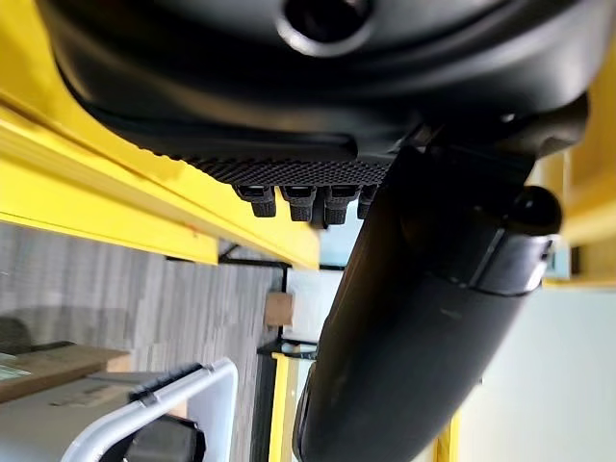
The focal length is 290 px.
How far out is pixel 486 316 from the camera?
0.060 metres

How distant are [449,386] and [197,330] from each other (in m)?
1.433

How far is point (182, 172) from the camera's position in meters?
0.290

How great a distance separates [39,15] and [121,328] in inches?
43.55

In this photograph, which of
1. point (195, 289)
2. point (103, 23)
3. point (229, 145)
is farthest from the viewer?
point (195, 289)

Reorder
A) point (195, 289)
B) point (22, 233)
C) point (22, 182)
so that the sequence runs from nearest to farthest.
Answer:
point (22, 182)
point (22, 233)
point (195, 289)

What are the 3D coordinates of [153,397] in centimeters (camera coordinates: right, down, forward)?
(-25.8, 23.1, 44.1)

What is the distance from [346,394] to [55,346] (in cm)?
97.4

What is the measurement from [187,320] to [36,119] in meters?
1.218

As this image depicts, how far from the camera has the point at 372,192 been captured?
0.424 ft

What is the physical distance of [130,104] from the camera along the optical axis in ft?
0.177

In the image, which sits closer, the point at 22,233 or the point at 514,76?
the point at 514,76

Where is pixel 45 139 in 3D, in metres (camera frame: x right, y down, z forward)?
(-0.167, -0.063, 0.173)

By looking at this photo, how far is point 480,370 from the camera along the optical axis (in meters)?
0.067

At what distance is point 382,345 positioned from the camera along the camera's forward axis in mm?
66

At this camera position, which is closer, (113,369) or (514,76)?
(514,76)

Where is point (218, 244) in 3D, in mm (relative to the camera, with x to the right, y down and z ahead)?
(-389, 3, 1078)

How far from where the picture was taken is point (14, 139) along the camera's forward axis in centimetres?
16.6

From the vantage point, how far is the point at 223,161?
0.078m

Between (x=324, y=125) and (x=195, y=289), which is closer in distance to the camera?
(x=324, y=125)

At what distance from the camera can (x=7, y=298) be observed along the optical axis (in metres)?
0.624

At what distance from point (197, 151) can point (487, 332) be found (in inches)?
2.94

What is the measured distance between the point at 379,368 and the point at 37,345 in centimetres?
95.3
